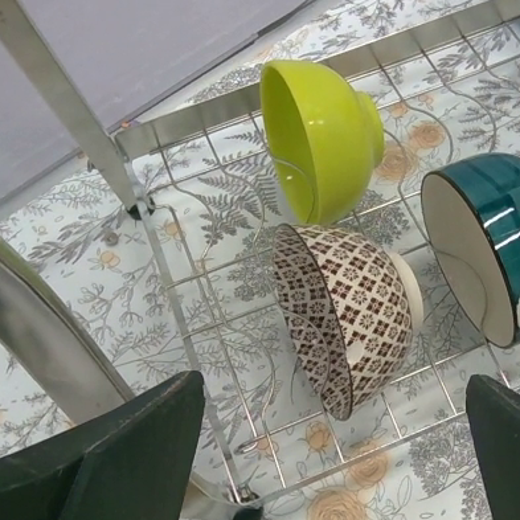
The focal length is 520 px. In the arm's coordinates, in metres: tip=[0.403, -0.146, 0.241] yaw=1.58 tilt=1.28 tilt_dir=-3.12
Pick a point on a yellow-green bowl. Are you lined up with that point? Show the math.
Yellow-green bowl: pixel (324, 126)
Going straight down, the gripper lands at: (350, 477)
Offset right in the picture ≈ -0.011 m
Offset up in the picture ≈ 0.180 m
Picture right, in the arm's axes = (cos(yaw), sin(yaw)) = (cos(1.58), sin(1.58)) = (-0.009, 1.000)
Picture up, in the arm's axes = (-sin(yaw), cos(yaw)) = (-1.000, -0.009)
Move = offset right * picture right + offset up * picture up = -0.011 * (-0.009, 1.000) + 0.180 * (-1.000, -0.009) = (-0.180, -0.013) m
Target = tip + move = (0.403, -0.146) + (-0.180, -0.013) = (0.223, -0.159) m
Length of the move = sqrt((-0.180)^2 + (-0.013)^2) = 0.180 m
Lined up (within 0.02 m)? 0.180 >= 0.02, so no
